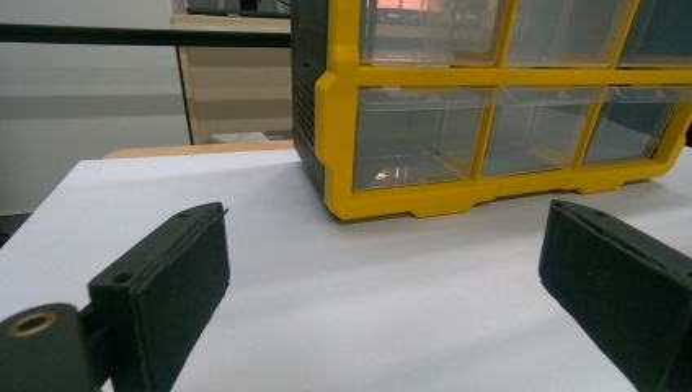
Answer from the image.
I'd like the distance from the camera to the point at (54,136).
118.0 cm.

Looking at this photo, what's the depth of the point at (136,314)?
5.8 cm.

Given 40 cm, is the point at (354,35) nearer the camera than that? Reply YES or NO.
YES.

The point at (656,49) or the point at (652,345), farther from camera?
The point at (656,49).

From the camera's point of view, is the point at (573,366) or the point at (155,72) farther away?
The point at (155,72).

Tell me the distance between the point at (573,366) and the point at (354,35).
22.1 cm.

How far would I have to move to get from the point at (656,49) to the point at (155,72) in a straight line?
132.4 cm.

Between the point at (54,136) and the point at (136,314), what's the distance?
148.4 cm.

